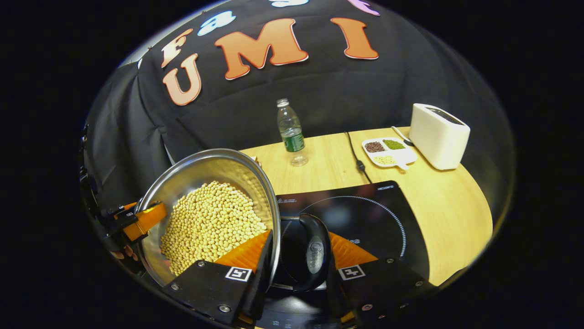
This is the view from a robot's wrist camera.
[INFO] the pot at (207, 214) depth (from camera): 20.5 cm
[INFO] lens-to-spot at pixel (342, 260) distance: 8.4 cm
[INFO] depth gap the spot at pixel (351, 122) vs the spot at pixel (258, 216): 41.2 cm
[INFO] camera-to-spot at pixel (211, 222) distance: 19.5 cm
[INFO] the spot at pixel (202, 236) depth value: 18.2 cm
[INFO] the pot at (207, 214) ↔ the spot at pixel (224, 201) distance: 3.8 cm
[INFO] sensor-to-spot at pixel (194, 226) distance: 19.3 cm
